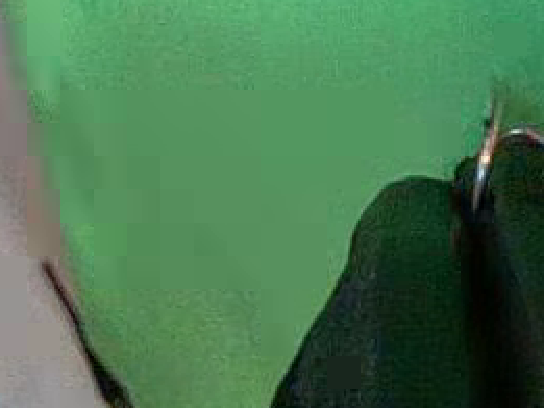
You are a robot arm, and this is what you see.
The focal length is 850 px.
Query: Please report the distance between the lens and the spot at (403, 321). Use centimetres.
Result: 6.8 cm
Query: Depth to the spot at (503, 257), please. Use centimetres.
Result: 7.7 cm
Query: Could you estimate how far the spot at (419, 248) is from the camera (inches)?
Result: 3.0 in
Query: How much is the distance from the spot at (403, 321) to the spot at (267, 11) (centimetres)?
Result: 7.2 cm
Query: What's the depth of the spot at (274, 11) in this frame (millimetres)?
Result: 127 mm
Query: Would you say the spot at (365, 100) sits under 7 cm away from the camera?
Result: No
